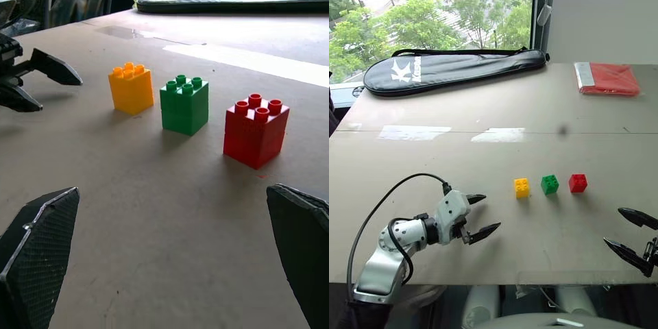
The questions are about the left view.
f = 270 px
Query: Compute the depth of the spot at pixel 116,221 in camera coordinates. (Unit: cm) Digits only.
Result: 17.1
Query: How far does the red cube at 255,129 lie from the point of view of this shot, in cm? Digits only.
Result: 18.5
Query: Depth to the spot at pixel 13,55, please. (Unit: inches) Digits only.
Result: 11.7
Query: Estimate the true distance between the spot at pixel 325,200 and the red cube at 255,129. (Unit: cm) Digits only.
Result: 11.4
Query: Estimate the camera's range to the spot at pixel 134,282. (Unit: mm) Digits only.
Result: 137
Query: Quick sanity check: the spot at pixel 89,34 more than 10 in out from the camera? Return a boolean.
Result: true
